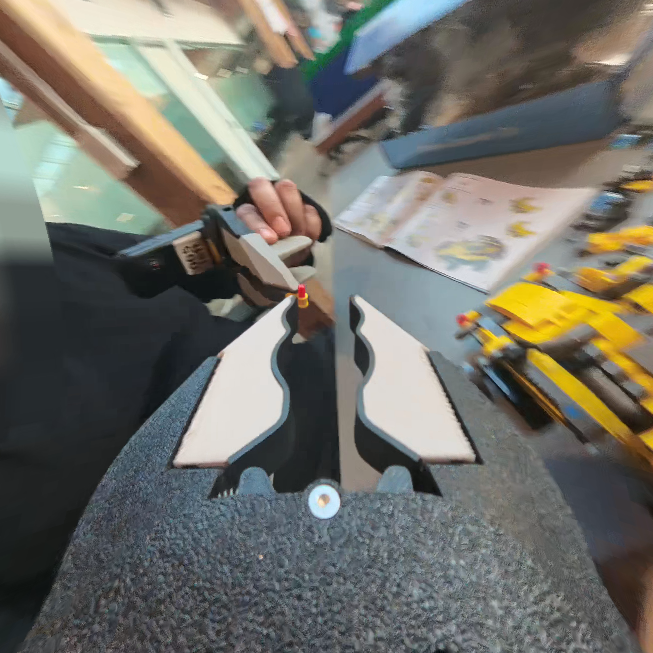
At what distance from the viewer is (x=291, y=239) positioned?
226mm

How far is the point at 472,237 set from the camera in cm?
29.6

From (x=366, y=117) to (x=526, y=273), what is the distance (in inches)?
25.38

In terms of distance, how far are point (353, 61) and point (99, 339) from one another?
51.1 centimetres

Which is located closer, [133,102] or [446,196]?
[446,196]

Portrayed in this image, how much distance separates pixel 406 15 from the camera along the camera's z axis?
1.041ft

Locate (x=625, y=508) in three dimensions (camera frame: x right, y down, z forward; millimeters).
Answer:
(107, 65, 98)

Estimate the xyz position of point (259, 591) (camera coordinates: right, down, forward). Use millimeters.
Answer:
(-10, 40, 41)

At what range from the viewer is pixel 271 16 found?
379.8cm

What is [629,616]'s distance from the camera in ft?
0.39

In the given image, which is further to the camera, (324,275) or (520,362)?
(324,275)

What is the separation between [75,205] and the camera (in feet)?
9.32

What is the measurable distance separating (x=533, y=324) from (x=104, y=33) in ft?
15.69

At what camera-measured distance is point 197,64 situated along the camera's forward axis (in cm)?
453.1

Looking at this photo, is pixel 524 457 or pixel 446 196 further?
pixel 446 196

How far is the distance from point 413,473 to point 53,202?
3.99 m

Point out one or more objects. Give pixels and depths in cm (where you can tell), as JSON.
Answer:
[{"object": "small yellow-and-red peg", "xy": [302, 296]}, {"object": "tabletop", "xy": [406, 293], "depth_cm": 31.2}]

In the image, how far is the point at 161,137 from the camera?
0.80m
